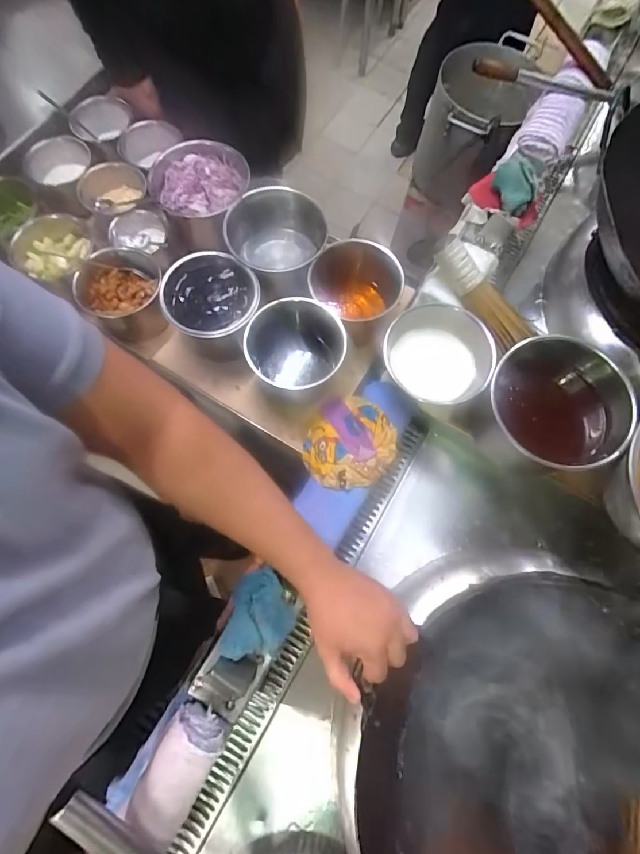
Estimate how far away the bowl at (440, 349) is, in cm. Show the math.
Endpoints: (383, 355), (497, 355)
True size ≈ 19.2 cm
Size in pixels = 497 - 383 = 114 px
Focal length ≈ 410 px
Depth = focal length × true size / size in pixels = 410 × 19.2 / 114 = 69.1 cm
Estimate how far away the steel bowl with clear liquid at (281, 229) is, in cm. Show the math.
Endpoints: (222, 229), (327, 229)
True size ≈ 18.5 cm
Size in pixels = 327 - 222 = 105 px
Depth = focal length × true size / size in pixels = 410 × 18.5 / 105 = 72.2 cm
